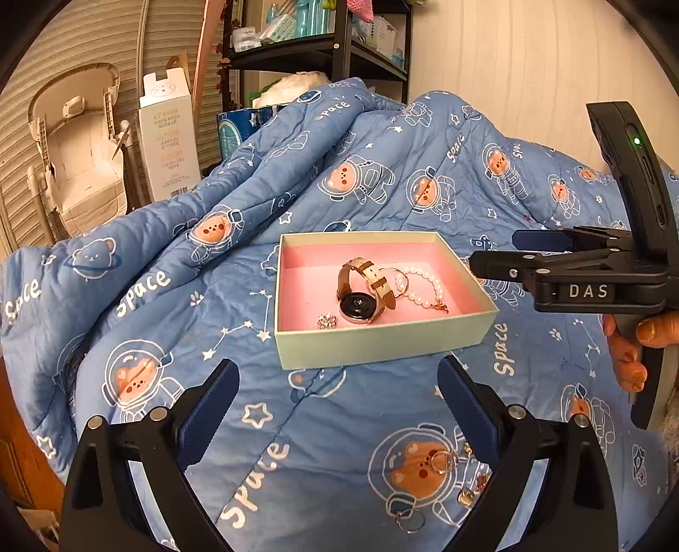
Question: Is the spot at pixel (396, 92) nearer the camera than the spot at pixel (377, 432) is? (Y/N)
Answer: N

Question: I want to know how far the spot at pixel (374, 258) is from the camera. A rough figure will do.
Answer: Close to 0.33 meters.

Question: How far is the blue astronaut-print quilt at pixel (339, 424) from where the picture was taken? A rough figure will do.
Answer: I'd say 0.17 meters.

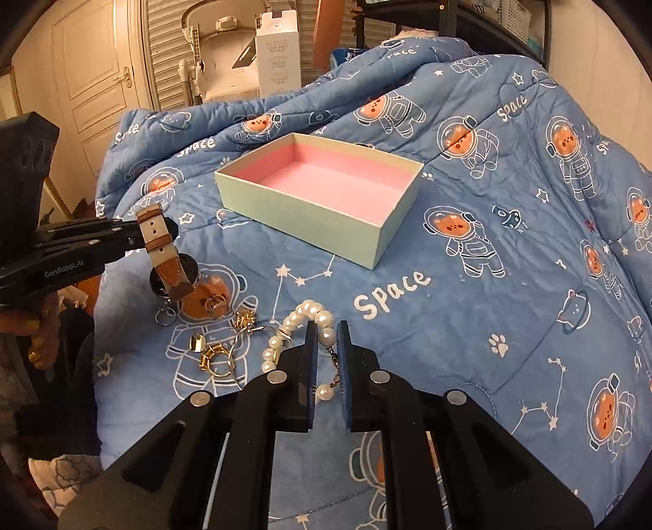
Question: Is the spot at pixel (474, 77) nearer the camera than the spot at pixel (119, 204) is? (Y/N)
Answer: Y

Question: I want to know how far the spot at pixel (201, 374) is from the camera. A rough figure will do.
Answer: Close to 0.15 meters.

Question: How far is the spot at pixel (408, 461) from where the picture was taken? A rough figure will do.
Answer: I'd say 0.04 meters.

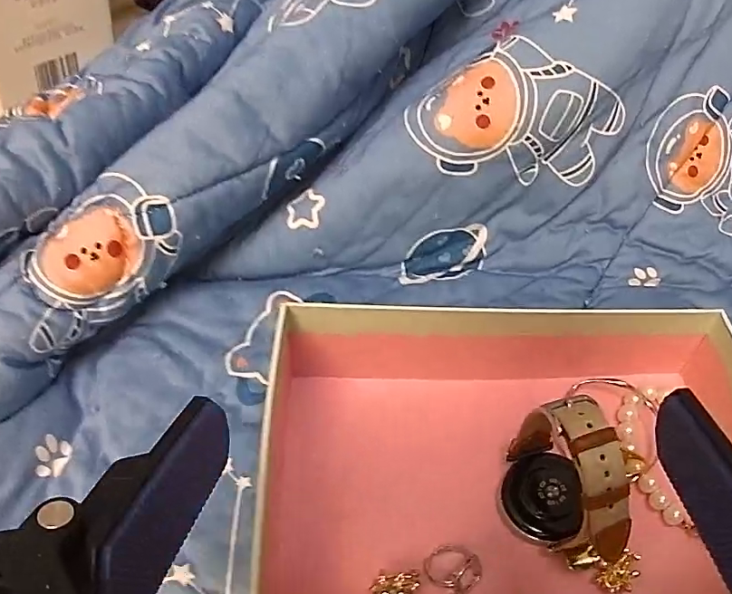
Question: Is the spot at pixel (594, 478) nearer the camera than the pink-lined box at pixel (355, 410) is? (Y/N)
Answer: Y

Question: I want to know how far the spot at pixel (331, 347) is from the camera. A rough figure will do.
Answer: Close to 0.23 meters.

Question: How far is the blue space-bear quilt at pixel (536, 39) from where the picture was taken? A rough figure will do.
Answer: I'd say 0.25 meters.

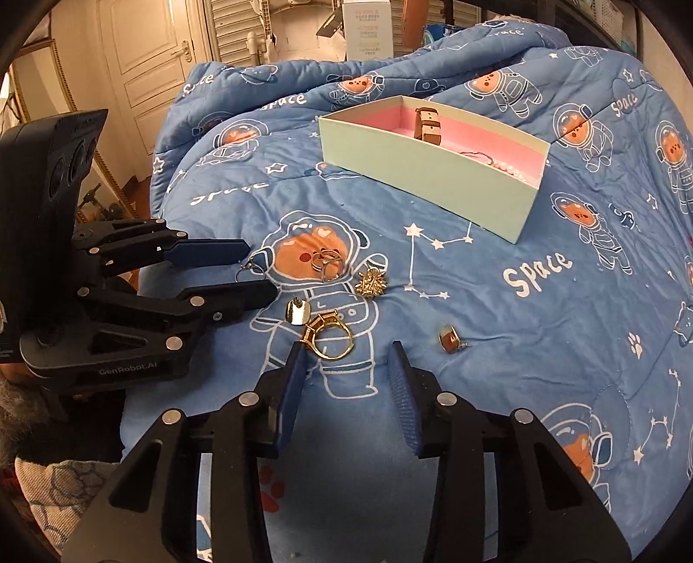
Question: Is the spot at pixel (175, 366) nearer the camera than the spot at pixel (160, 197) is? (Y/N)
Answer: Y

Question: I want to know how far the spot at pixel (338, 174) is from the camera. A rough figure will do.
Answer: Close to 0.23 meters.

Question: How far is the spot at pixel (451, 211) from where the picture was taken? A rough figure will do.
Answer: I'd say 0.19 meters.

